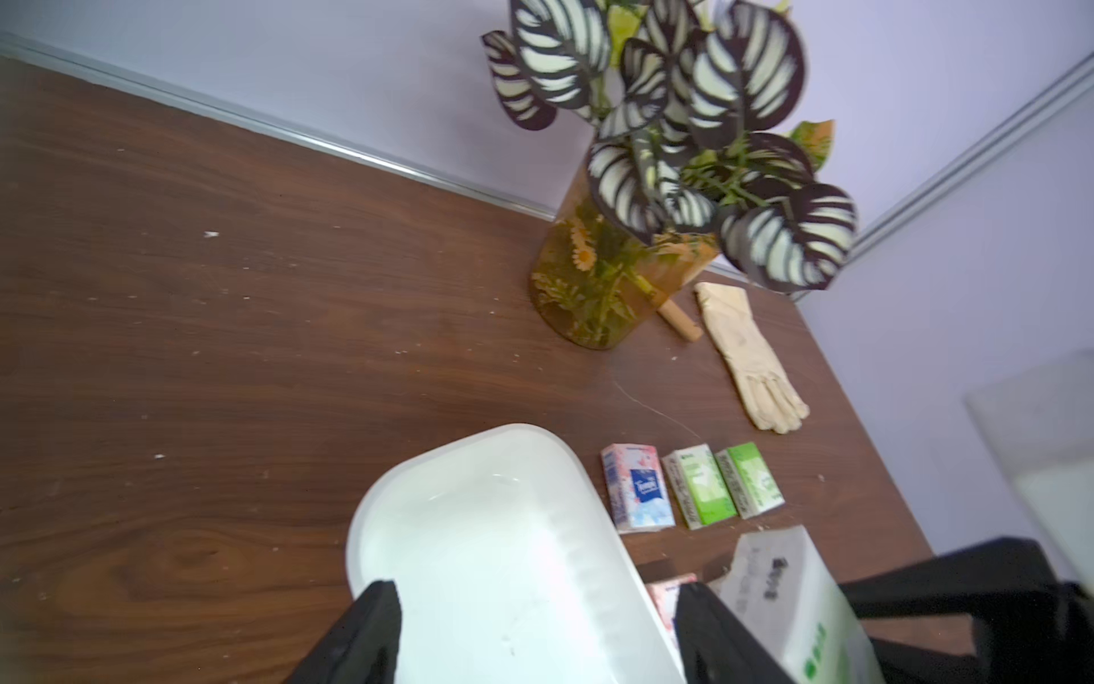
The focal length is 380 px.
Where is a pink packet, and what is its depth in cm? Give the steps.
Pixel: (636, 486)
Endpoints: (608, 493), (663, 480)
Size in the image = √((663 - 608)² + (493 - 480)²) = 57 px
Physical size ≈ 5.5 cm
Distance = focal length · physical size / size in the image = 380 · 5.5 / 57 = 36.7 cm
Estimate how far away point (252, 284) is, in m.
0.311
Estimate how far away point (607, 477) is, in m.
0.376
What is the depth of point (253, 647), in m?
0.215
